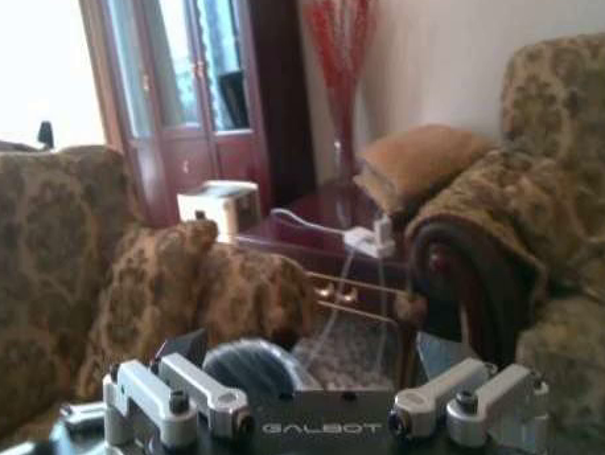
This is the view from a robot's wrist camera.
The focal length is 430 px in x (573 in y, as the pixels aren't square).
| depth at the spot at pixel (x=337, y=340) | 2.21 m |
| the spot at pixel (x=548, y=203) z distance from camera | 1.27 m |
| closer one (the spot at pixel (x=1, y=405), the spot at pixel (x=155, y=70)) | The spot at pixel (x=1, y=405) |
